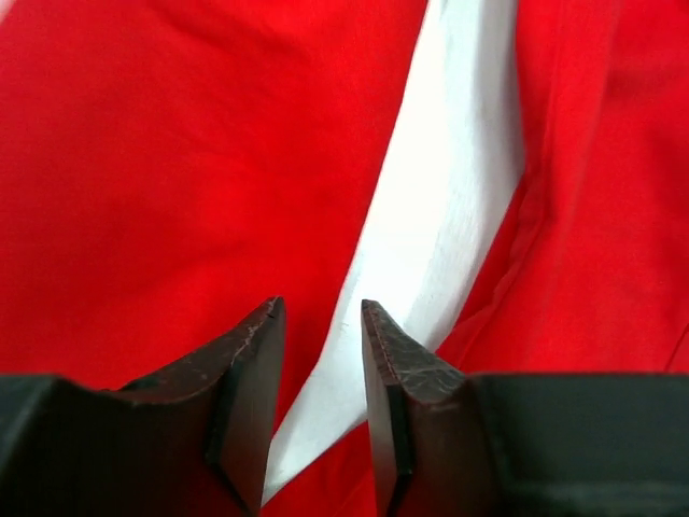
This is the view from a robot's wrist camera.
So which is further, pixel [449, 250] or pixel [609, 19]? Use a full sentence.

Seen from the camera, of pixel [449, 250] and pixel [609, 19] the further one is pixel [449, 250].

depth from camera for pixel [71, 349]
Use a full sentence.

The camera is separated from pixel [71, 349] by 16.9 centimeters.

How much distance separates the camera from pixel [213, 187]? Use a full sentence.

The z-distance from the camera to pixel [213, 187] is 17.7 centimeters.

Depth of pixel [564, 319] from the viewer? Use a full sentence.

The distance between the lens and pixel [564, 319] is 21.2 centimeters.

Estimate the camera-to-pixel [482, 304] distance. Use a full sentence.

The range from the camera to pixel [482, 304] is 19.8 centimeters.

